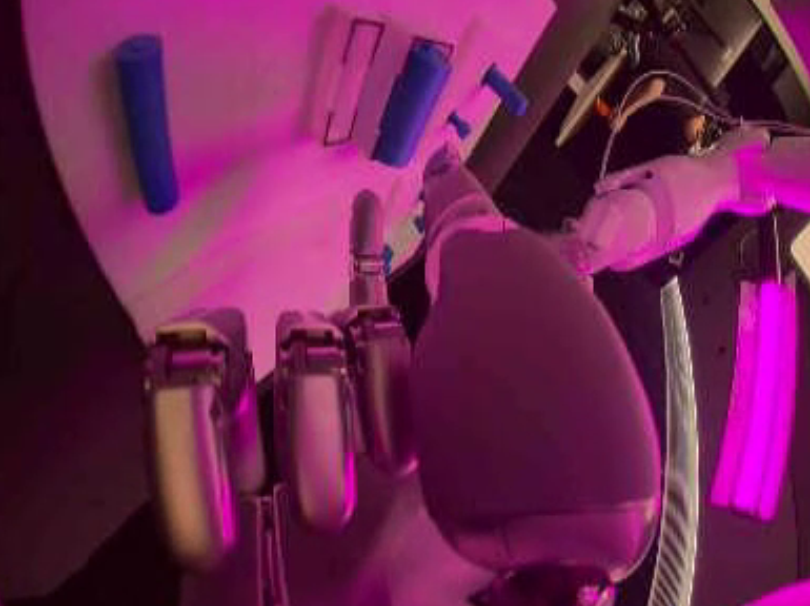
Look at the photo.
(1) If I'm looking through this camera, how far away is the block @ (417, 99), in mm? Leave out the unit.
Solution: 141
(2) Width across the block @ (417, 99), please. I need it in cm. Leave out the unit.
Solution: 2.4
